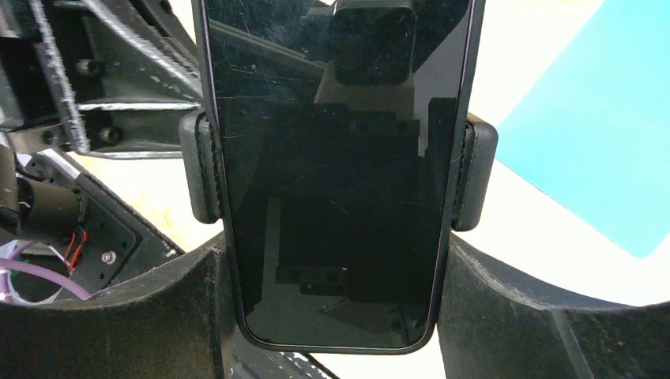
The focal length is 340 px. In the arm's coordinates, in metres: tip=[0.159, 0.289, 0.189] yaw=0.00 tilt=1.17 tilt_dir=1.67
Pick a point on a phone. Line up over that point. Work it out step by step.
Phone: at (338, 78)
Going straight down, the gripper lands at: (337, 230)
Offset right in the image ≈ 0.016 m
Offset up in the image ≈ 0.029 m
Image right, in the arm's axes = (cos(yaw), sin(yaw)) = (cos(0.00), sin(0.00)) = (1.000, 0.000)
Image up, in the arm's axes = (-sin(yaw), cos(yaw)) = (0.000, 1.000)
Move = offset right × image right + offset up × image up = 0.016 × (1.000, 0.000) + 0.029 × (0.000, 1.000) = (0.016, 0.029) m
Target = tip + move = (0.159, 0.289) + (0.016, 0.029) = (0.175, 0.318) m
Distance to move = √(0.016² + 0.029²) = 0.033 m
Lined up to begin with (within 0.02 m)? 0.033 ≥ 0.02, so no
